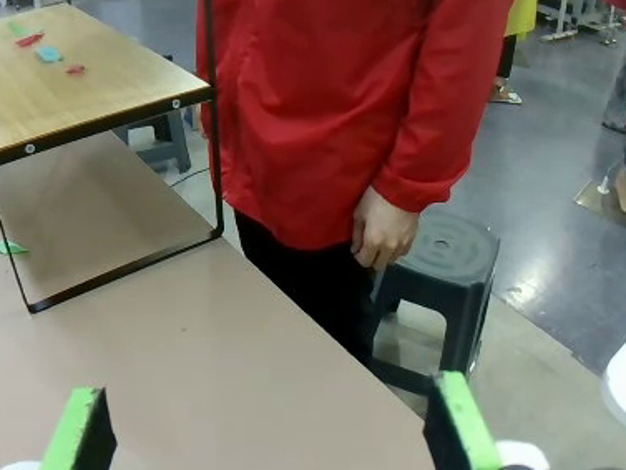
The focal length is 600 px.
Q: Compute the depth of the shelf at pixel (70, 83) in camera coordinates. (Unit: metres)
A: 0.505 metres.
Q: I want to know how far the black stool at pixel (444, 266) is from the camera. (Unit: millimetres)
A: 1257 millimetres.
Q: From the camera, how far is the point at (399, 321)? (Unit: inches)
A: 63.1 inches.
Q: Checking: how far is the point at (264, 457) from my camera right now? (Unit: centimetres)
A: 39.8 centimetres.
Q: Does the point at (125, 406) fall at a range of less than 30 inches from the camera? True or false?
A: True.
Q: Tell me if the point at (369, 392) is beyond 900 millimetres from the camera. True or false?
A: False.
